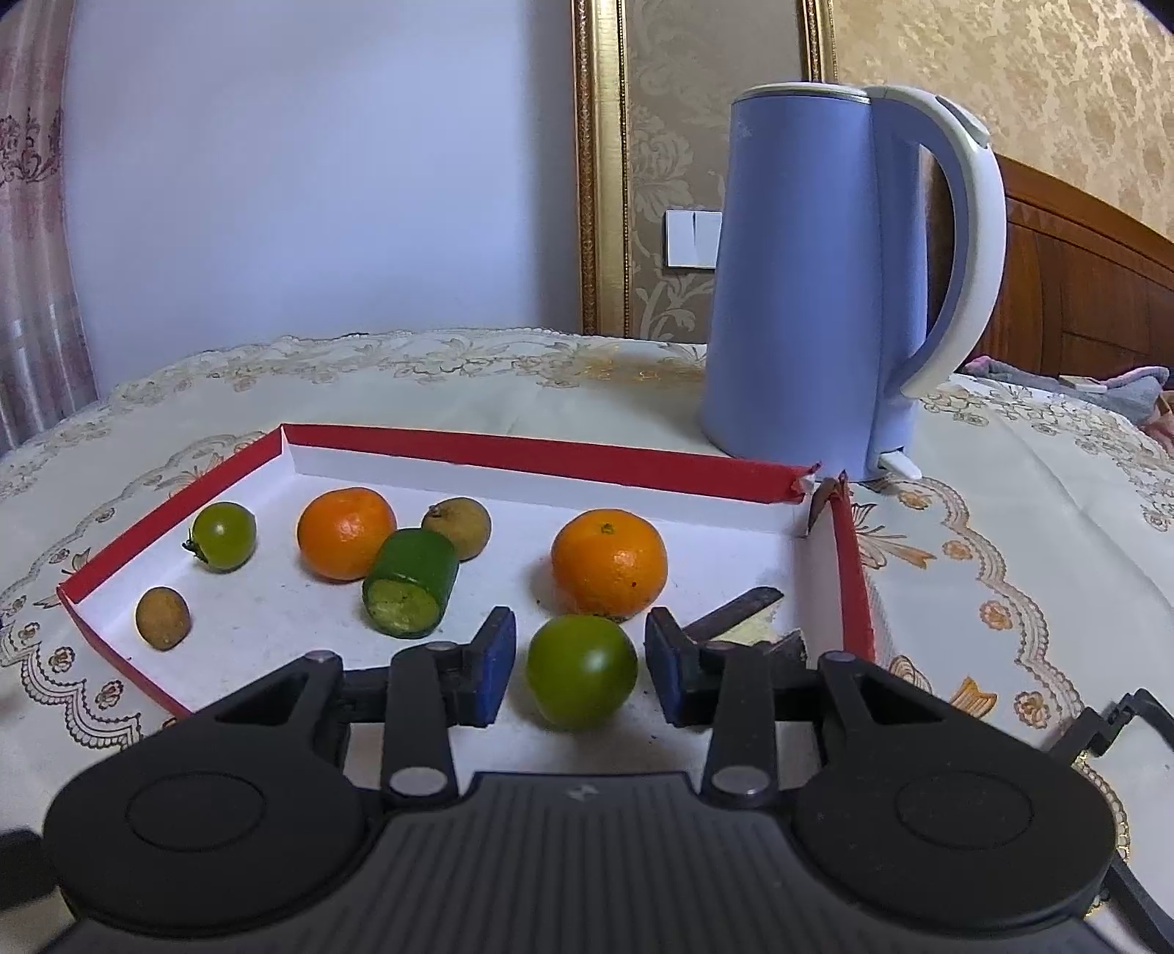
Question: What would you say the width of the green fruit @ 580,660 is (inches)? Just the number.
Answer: 1.3

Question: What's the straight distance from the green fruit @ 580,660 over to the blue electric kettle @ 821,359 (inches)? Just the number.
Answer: 8.6

